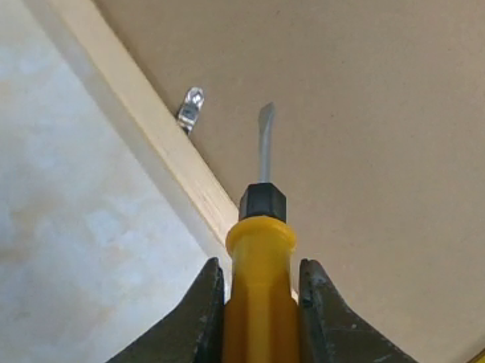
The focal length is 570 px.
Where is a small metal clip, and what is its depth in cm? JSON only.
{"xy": [192, 102], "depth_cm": 25.7}
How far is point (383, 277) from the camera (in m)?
0.288
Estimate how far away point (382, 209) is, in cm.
28.2
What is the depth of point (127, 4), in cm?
24.5
